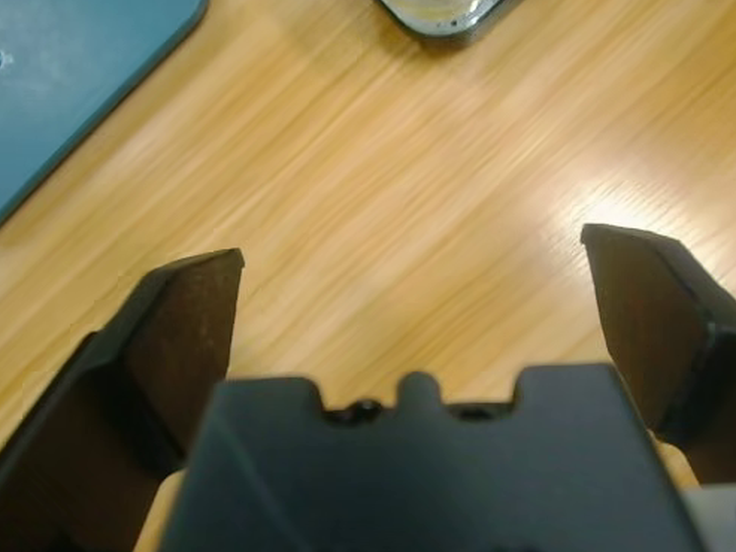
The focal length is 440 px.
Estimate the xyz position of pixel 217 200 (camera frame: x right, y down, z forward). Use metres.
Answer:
(-0.090, -0.045, 0.278)

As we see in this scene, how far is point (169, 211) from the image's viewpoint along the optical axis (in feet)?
0.926

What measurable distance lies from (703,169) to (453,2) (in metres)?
0.166

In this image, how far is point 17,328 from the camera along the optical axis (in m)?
0.296

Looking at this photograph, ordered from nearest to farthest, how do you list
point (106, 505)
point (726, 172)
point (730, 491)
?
point (730, 491) < point (106, 505) < point (726, 172)

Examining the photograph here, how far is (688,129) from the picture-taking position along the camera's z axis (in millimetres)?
235

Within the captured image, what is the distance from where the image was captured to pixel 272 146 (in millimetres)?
273

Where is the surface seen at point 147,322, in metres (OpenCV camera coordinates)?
(-0.040, 0.009, 0.086)

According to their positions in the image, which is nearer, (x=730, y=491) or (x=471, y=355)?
(x=730, y=491)

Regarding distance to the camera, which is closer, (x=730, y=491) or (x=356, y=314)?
(x=730, y=491)

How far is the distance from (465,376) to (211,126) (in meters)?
0.213

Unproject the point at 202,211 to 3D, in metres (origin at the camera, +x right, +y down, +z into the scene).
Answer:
(-0.099, -0.039, 0.279)

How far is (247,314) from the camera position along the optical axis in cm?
27.3

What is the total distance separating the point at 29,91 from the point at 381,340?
269 mm

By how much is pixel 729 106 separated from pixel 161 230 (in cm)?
33.9

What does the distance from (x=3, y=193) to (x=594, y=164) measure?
35.9cm

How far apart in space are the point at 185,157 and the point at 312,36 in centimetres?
10.5

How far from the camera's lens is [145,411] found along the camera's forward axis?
8.5cm

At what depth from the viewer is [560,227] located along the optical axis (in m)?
0.245

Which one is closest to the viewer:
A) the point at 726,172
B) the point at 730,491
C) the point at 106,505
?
the point at 730,491

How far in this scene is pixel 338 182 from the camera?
26.6 cm

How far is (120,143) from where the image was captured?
11.35 inches
